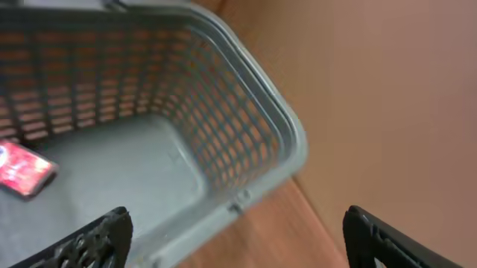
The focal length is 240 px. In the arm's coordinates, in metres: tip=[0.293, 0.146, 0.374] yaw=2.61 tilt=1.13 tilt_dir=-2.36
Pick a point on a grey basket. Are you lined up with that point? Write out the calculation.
Grey basket: at (246, 97)
Where the gripper would land if lowered straight down: (164, 256)
Gap right in the picture ≈ 0.083 m
Gap up in the picture ≈ 0.212 m
Picture right, in the arm's axes = (cos(yaw), sin(yaw)) = (cos(2.61), sin(2.61)) = (-0.862, 0.507)
Picture up, in the arm's axes = (-sin(yaw), cos(yaw)) = (-0.507, -0.862)
Move = gap right · picture right + gap up · picture up = 0.083 · (-0.862, 0.507) + 0.212 · (-0.507, -0.862) = (-0.179, -0.141) m
Target = tip + move = (0.293, 0.146) + (-0.179, -0.141) = (0.114, 0.005) m
Length of the move = √((-0.179)² + (-0.141)²) = 0.228 m
Lined up (within 0.02 m)? 0.228 ≥ 0.02, so no
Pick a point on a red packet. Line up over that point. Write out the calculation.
Red packet: at (22, 170)
Where the gripper would land if lowered straight down: (164, 256)
Gap right in the picture ≈ -0.174 m
Gap up in the picture ≈ 0.130 m
Picture right, in the arm's axes = (cos(yaw), sin(yaw)) = (cos(2.61), sin(2.61)) = (-0.862, 0.507)
Picture up, in the arm's axes = (-sin(yaw), cos(yaw)) = (-0.507, -0.862)
Move = gap right · picture right + gap up · picture up = -0.174 · (-0.862, 0.507) + 0.130 · (-0.507, -0.862) = (0.084, -0.200) m
Target = tip + move = (0.293, 0.146) + (0.084, -0.200) = (0.377, -0.054) m
Length of the move = √(0.084² + (-0.200)²) = 0.217 m
Lined up before moving (within 0.02 m)? 0.217 ≥ 0.02, so no
